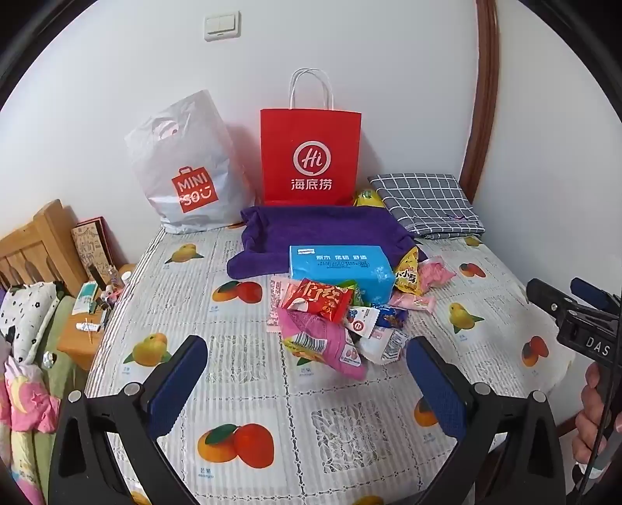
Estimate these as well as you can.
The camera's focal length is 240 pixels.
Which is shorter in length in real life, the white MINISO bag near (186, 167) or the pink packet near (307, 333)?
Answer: the pink packet
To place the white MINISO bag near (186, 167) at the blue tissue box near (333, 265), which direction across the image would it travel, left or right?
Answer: right
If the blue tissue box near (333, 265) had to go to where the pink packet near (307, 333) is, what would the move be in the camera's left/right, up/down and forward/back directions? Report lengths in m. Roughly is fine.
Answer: left: 0.04 m, down: 0.07 m, back: 0.10 m
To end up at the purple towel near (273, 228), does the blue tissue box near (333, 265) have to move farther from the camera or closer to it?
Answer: farther
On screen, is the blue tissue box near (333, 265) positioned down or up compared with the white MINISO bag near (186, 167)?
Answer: down
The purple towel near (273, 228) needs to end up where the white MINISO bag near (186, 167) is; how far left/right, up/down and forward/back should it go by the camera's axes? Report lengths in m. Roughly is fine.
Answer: left: 0.17 m, up: 0.12 m, back: 0.11 m
